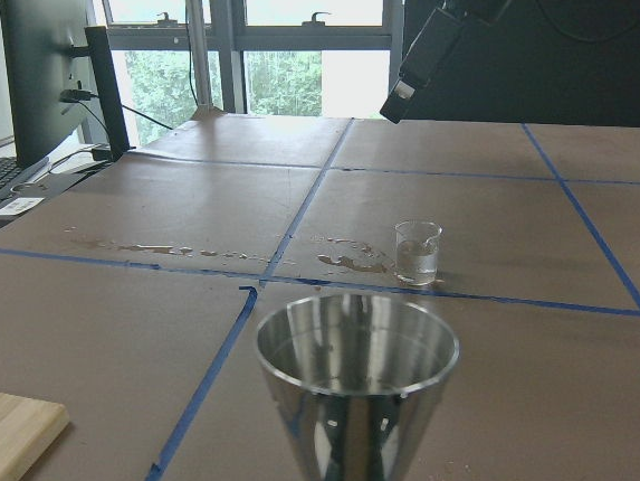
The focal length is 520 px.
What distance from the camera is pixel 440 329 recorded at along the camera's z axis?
22.3cm

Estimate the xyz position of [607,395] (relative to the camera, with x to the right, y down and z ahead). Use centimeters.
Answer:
(23.1, 12.5, 42.0)

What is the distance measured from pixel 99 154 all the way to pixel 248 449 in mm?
1040

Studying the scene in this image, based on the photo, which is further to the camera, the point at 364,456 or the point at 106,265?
the point at 106,265

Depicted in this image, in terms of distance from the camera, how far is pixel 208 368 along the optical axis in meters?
0.451

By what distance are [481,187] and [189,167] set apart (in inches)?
20.39

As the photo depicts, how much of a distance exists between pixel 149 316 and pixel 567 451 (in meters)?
0.389

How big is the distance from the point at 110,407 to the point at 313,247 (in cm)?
32.2

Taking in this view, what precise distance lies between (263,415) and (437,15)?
14.11 inches

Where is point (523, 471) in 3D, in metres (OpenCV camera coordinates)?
(0.139, 0.157, 0.355)

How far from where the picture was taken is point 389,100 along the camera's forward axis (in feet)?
1.568

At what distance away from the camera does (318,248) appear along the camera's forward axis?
0.657 meters

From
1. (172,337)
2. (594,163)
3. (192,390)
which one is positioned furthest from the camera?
(594,163)

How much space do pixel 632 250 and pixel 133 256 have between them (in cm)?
61.7

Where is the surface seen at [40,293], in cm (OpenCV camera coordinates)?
(-30.5, 5.8, 56.1)

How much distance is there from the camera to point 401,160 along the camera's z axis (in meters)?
0.985

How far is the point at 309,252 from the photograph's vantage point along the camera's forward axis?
651 millimetres

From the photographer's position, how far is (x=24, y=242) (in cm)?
67.4

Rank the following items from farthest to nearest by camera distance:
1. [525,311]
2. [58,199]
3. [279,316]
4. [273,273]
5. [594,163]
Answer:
[594,163]
[58,199]
[273,273]
[525,311]
[279,316]

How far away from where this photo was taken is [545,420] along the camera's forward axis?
0.396 m

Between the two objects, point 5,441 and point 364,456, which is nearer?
point 364,456

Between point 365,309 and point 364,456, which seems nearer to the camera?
point 364,456

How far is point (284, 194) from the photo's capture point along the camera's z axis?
0.831m
